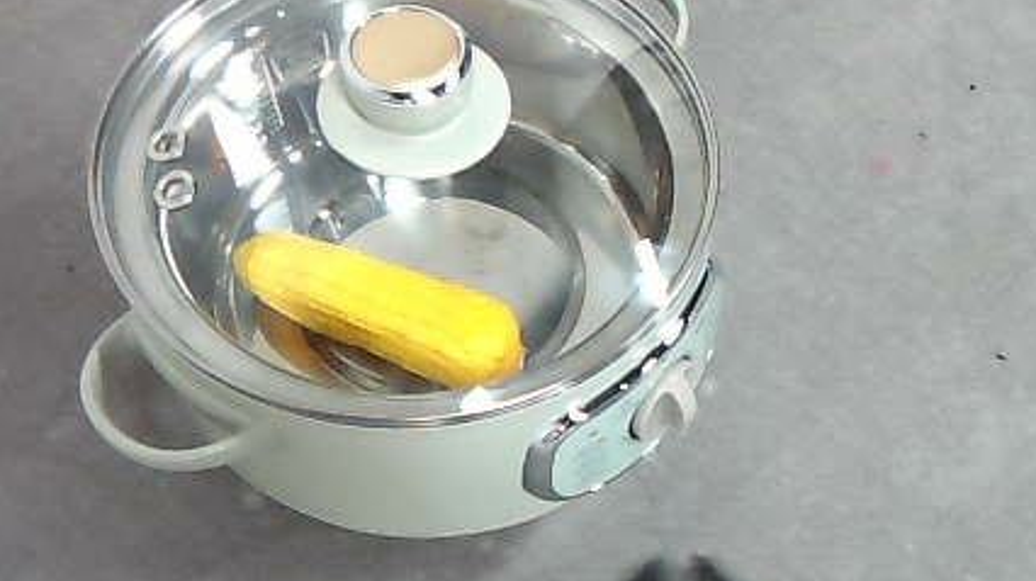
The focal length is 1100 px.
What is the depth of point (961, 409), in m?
0.56
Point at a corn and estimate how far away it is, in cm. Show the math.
Position in the image: (380, 309)
Edges: (364, 351), (393, 264)
Span in the image = √((393 - 364)² + (351 - 264)²) = 92 px
True span ≈ 3.8 cm
Distance = focal length × true span / span in the image = 1100 × 3.8 / 92 = 45.4 cm
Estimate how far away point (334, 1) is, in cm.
48.1
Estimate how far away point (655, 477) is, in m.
0.53
